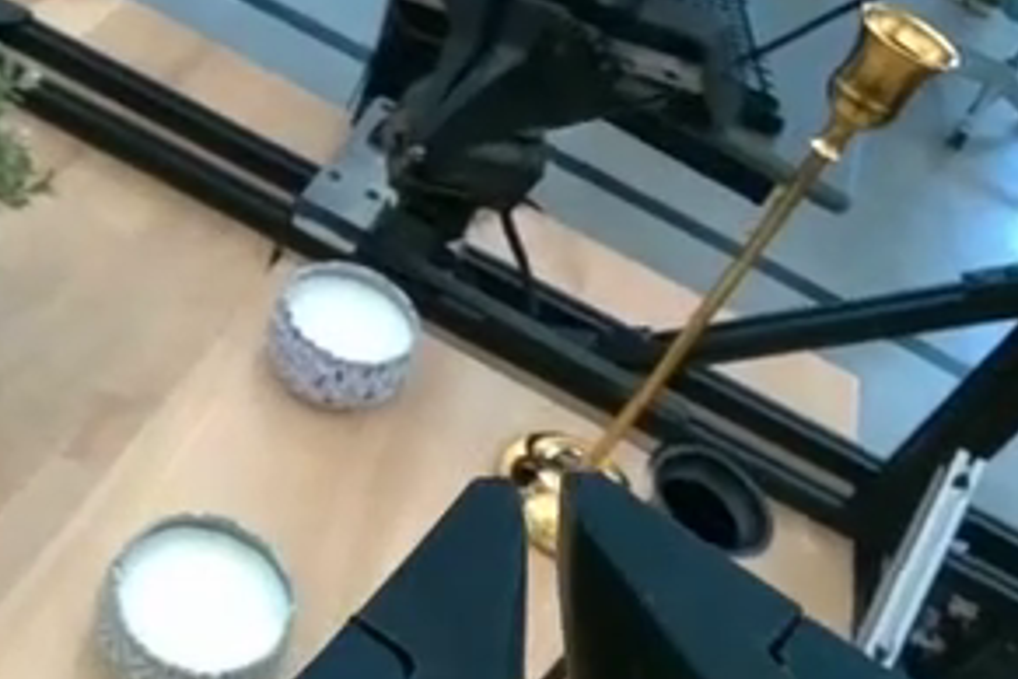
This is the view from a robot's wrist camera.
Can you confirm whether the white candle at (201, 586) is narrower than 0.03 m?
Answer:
no
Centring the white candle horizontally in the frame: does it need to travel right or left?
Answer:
right
